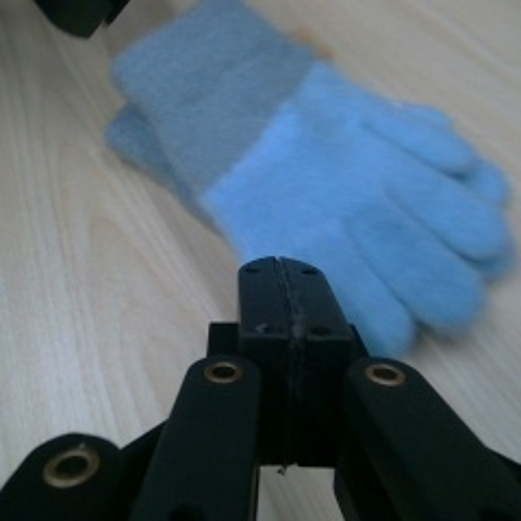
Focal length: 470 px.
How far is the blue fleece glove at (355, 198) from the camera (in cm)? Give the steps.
Real span ≈ 12.9 cm
Opposite edges: (134, 45), (482, 286)
Span in pixels = √((482 - 134)² + (286 - 45)²) = 423 px
Distance from the camera = focal length × real span / span in pixels = 470 × 12.9 / 423 = 14.3 cm
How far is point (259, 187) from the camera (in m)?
0.140
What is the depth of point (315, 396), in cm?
7.4
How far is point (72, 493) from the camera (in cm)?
5.0
